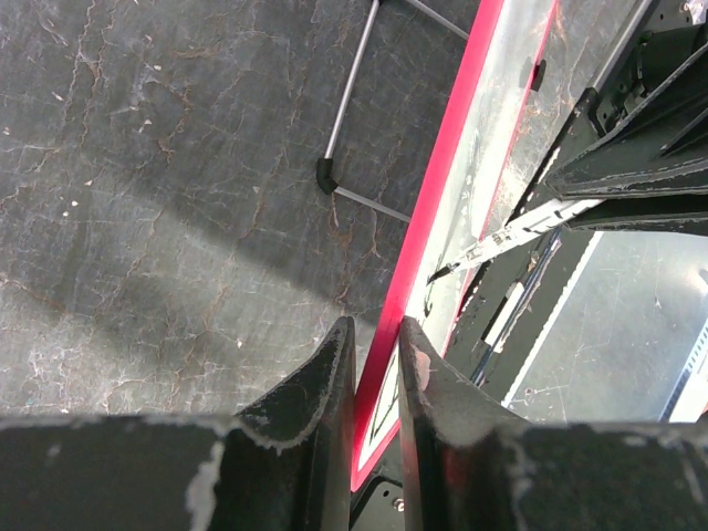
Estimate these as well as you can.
### Point x=19, y=92 — depth? I need it in mm. Just the number.
253

### Let me check the distance from point x=313, y=294 to point x=559, y=378. I need it in mm. Just the number.
336

### Next: point x=559, y=378 or point x=276, y=154, which is closer to the camera?
point x=276, y=154

### Can you tell how far point x=269, y=329 is from the camera? I need it in mm. Just the number.
346

### Determine the distance from point x=276, y=154 to point x=269, y=329. I need it in mm. Just the number.
122

